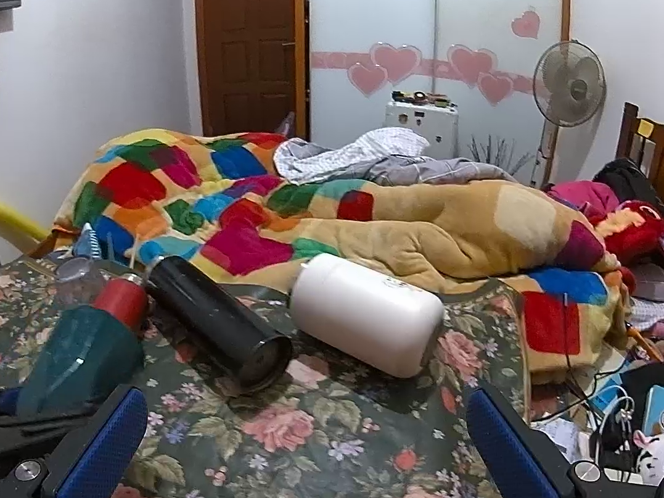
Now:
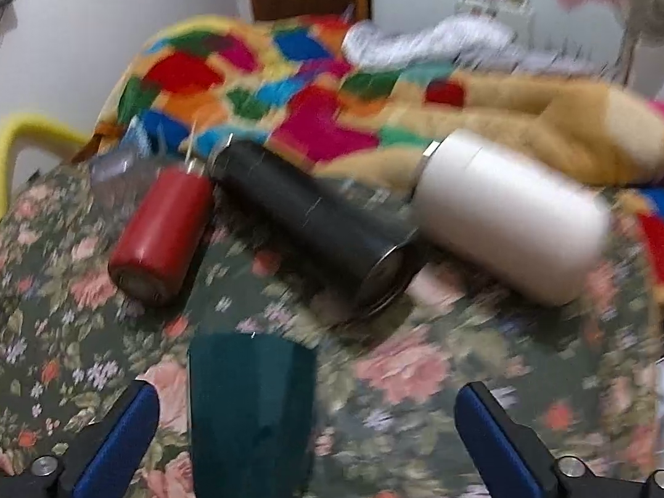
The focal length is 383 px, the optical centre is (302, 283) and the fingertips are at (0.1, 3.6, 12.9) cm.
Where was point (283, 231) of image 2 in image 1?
[195, 330]
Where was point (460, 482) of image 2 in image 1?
out of view
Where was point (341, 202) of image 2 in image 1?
[234, 311]
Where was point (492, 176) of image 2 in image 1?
[346, 287]
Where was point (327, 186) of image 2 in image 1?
[229, 295]
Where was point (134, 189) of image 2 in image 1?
[89, 291]
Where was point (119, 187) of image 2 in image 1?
[77, 289]
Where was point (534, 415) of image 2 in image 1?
[382, 459]
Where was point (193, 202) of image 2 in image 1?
[132, 306]
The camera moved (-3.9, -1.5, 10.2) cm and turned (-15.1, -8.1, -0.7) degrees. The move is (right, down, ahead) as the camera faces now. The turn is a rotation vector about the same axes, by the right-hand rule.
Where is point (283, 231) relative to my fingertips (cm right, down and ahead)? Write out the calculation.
Match in image 1: (195, 330)
Lens distortion: too large to triangulate
Estimated depth ≈ 26.2 cm
Right of the camera = (x − centre x) × depth / focal length = (283 − 302) × 26.2 / 383 = -1.3 cm
Down from the camera = (y − centre y) × depth / focal length = (231 − 283) × 26.2 / 383 = -3.6 cm
Offset = (right, down, depth) − fingertips = (-1.3, -3.6, 26.2) − (0.1, 3.6, 12.9) = (-1.4, -7.2, 13.3) cm
Between the fingers? no
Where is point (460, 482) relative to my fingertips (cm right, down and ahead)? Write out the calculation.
Match in image 1: out of view, so can't triangulate
Estimated depth ≈ 18.1 cm
Right of the camera ≈ 8.9 cm
Down from the camera ≈ 11.2 cm
Offset = (right, down, depth) − fingertips = (8.9, 11.2, 18.1) − (0.1, 3.6, 12.9) = (8.8, 7.6, 5.2) cm
Between the fingers? no
